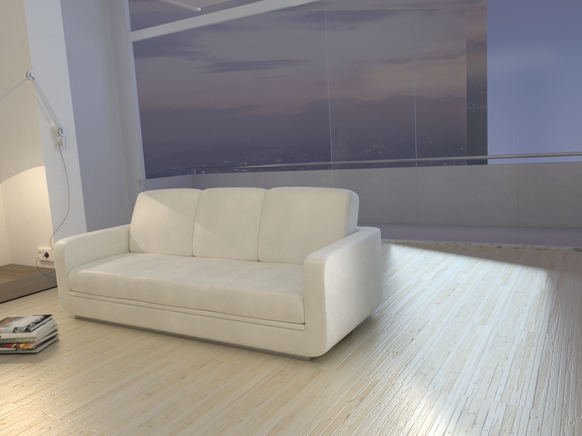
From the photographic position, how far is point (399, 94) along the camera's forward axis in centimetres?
535

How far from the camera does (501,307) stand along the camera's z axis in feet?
10.8

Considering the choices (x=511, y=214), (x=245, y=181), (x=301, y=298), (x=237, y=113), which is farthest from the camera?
(x=237, y=113)

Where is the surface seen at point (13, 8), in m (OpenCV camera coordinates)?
(-2.36, -1.78, 4.29)

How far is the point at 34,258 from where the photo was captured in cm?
468

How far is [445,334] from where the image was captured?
9.51ft

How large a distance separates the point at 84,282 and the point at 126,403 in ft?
4.48

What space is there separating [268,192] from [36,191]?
239 centimetres

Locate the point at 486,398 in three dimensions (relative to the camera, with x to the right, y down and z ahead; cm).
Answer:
(84, 78, 217)

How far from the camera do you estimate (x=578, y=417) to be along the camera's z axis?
6.50ft

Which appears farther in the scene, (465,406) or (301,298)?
(301,298)

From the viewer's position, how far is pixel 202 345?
2955 mm

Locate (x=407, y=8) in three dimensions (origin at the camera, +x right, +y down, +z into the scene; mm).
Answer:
(1195, -2160, 5184)

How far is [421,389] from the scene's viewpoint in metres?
2.28

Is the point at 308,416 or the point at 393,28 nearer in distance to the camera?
the point at 308,416

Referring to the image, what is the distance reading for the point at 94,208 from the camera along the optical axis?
23.3ft

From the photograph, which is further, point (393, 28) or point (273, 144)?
point (273, 144)

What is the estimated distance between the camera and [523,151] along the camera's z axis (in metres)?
4.84

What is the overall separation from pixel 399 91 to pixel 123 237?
321 cm

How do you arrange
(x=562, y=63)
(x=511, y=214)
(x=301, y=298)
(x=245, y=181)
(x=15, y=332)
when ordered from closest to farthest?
(x=301, y=298), (x=15, y=332), (x=562, y=63), (x=511, y=214), (x=245, y=181)

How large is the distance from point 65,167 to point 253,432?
11.3ft

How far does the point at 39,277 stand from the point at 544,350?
3920 mm

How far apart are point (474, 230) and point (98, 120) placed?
206 inches
